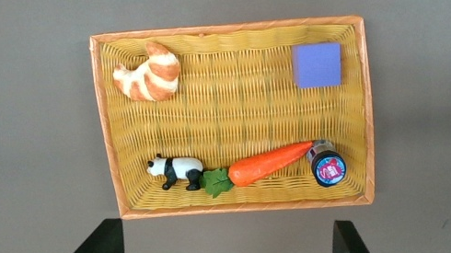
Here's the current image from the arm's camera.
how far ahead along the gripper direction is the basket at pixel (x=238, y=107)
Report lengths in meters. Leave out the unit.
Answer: 0.426
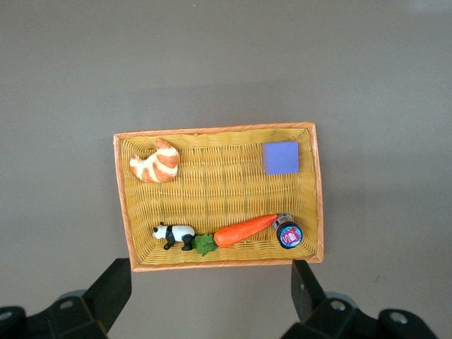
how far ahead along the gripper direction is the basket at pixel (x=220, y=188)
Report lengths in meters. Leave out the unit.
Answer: 0.440
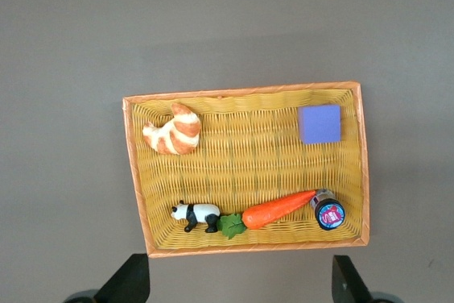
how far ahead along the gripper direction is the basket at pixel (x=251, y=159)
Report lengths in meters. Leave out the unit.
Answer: 0.429
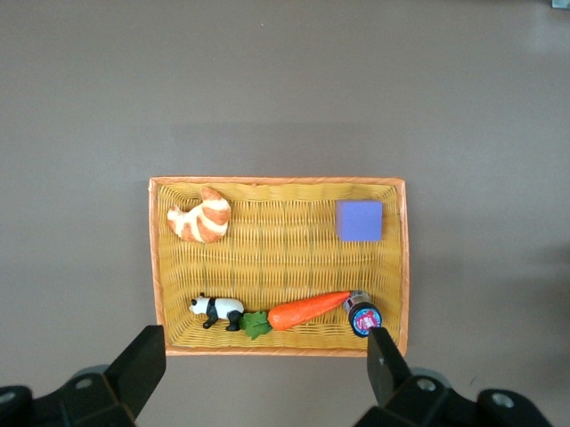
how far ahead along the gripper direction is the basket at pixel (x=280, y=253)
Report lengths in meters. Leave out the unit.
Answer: 0.432
